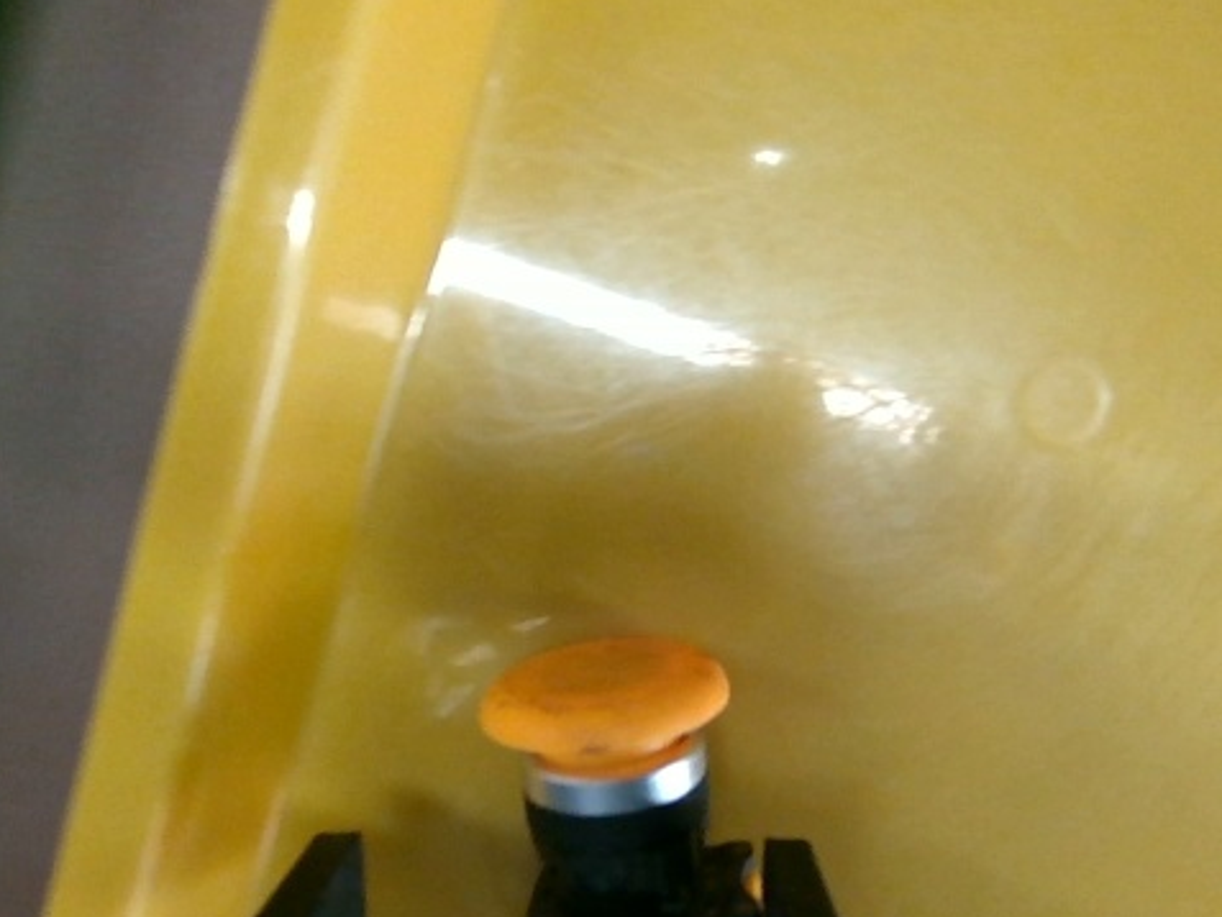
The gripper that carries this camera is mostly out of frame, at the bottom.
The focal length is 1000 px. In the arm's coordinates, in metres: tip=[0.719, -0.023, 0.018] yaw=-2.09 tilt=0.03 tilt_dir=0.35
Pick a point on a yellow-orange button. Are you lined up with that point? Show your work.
Yellow-orange button: at (608, 792)
Where the gripper would land: (568, 887)
Error right in the picture ≈ 0.008 m
Error up in the picture ≈ 0.021 m
Picture right, in the arm's axes = (cos(yaw), sin(yaw)) = (cos(-2.09), sin(-2.09)) = (-0.496, -0.868)
Picture up, in the arm's axes = (-sin(yaw), cos(yaw)) = (0.868, -0.496)
Move = error right · picture right + error up · picture up = 0.008 · (-0.496, -0.868) + 0.021 · (0.868, -0.496) = (0.014, -0.017) m
New position = tip + move = (0.719, -0.023) + (0.014, -0.017) = (0.733, -0.040) m
Distance to move = √(0.014² + (-0.017)²) = 0.022 m
Lined up (within 0.02 m)? 0.022 ≥ 0.02, so no
